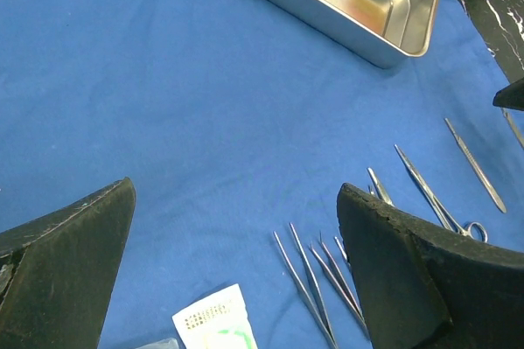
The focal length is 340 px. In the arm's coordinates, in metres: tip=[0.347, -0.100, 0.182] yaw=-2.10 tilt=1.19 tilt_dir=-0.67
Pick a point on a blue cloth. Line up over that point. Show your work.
Blue cloth: at (124, 56)
Where the gripper would land: (173, 221)
Gap right in the picture ~ -0.055 m
Gap up in the picture ~ 0.151 m
Picture right, in the arm's axes = (cos(yaw), sin(yaw)) = (cos(-2.10), sin(-2.10)) = (-0.505, -0.863)
Picture up, in the arm's axes = (-sin(yaw), cos(yaw)) = (0.863, -0.505)
Move = gap right * picture right + gap up * picture up = -0.055 * (-0.505, -0.863) + 0.151 * (0.863, -0.505) = (0.158, -0.029) m
Target = tip + move = (0.347, -0.100) + (0.158, -0.029) = (0.505, -0.129) m
Length of the move = sqrt(0.158**2 + (-0.029)**2) = 0.161 m
Lined up already (within 0.02 m)? 0.161 >= 0.02, so no
